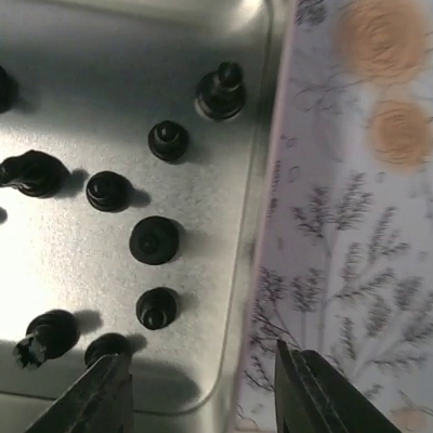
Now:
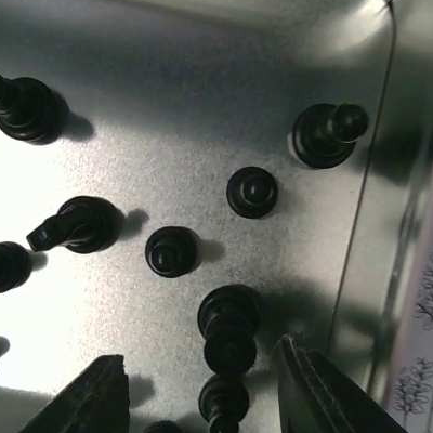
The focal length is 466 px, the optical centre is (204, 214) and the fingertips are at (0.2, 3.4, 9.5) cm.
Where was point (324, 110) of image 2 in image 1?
[214, 72]
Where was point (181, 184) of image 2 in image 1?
[112, 139]
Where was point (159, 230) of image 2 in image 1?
[97, 174]
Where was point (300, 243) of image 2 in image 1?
[209, 180]
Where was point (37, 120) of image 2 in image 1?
out of view
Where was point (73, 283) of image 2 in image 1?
[28, 223]
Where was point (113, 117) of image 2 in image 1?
[55, 91]
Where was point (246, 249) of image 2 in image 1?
[167, 187]
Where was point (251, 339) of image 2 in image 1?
[174, 257]
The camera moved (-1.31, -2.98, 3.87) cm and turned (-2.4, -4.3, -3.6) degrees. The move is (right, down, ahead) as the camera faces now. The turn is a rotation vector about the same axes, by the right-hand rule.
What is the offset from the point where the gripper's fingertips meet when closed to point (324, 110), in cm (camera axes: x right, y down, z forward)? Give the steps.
Match in image 1: (214, 72)
Lens distortion: small
With the camera's turn undone = (214, 72) rotated by (2.4, 4.3, 3.6) degrees = (259, 52)
Shift in x = 259 − 324 = -65 px
Pixels from centre = 259 − 204 = 55 px
Depth = (focal length × move right − pixels from centre × move ahead) / shift = (466 × (-1.31) − 55 × 3.87) / (-65) = (-610.46 − 212.85) / (-65) = -823.31 / (-65) = 12.7 cm
Right of the camera = (x − centre x) × depth / focal length = (324 − 204) × 12.7 / 466 = 3.3 cm
Down from the camera = (y − centre y) × depth / focal length = (110 − 214) × 12.7 / 466 = -2.8 cm
Offset = (right, down, depth) − fingertips = (3.3, -2.8, 12.7) − (0.2, 3.4, 9.5) = (3.1, -6.2, 3.2) cm
Between the fingers? no
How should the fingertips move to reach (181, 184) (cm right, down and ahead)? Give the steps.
Match in image 1: (112, 139)
Lens distortion: small
With the camera's turn undone = (112, 139) rotated by (2.4, 4.3, 3.6) degrees = (153, 115)
Shift in y = 115 − 184 = -69 px
Pixels from centre = 115 − 214 = -99 px
Depth = (focal length × move down − pixels from centre × move ahead) / shift = (466 × (-2.98) − (-99) × 3.87) / (-69) = (-1388.68 − (-383.13)) / (-69) = -1005.55 / (-69) = 14.6 cm
Right of the camera = (x − centre x) × depth / focal length = (181 − 204) × 14.6 / 466 = -0.7 cm
Down from the camera = (y − centre y) × depth / focal length = (184 − 214) × 14.6 / 466 = -0.9 cm
Offset = (right, down, depth) − fingertips = (-0.7, -0.9, 14.6) − (0.2, 3.4, 9.5) = (-0.9, -4.3, 5.1) cm
Between the fingers? no
